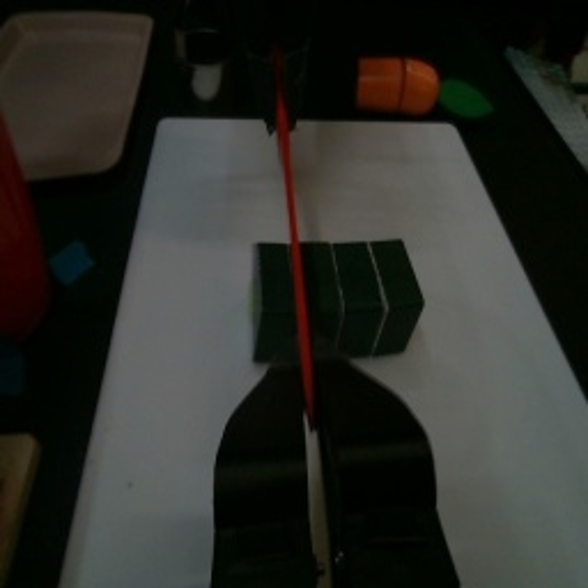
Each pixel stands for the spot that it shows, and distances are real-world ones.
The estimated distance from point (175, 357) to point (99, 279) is 0.073 m.
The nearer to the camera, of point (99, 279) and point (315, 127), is point (99, 279).
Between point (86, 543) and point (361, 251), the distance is 0.168 m.
